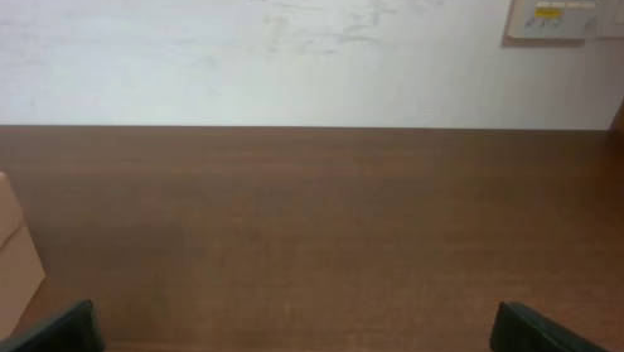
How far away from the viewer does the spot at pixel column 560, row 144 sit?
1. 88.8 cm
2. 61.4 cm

2. 61.4 cm

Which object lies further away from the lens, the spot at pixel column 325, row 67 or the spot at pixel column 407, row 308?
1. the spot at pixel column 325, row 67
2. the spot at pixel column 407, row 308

1. the spot at pixel column 325, row 67

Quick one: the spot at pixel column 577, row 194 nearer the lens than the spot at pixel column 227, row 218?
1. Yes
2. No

2. No

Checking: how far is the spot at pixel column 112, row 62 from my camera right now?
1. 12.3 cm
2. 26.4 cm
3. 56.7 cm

3. 56.7 cm

